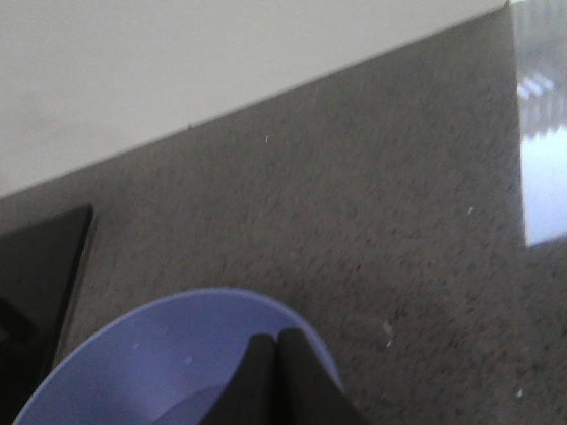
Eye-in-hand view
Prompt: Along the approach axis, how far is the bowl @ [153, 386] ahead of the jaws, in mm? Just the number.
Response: 120

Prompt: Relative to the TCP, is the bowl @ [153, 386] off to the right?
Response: No.

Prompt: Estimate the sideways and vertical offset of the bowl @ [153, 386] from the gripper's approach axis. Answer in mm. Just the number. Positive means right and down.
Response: (-65, 97)

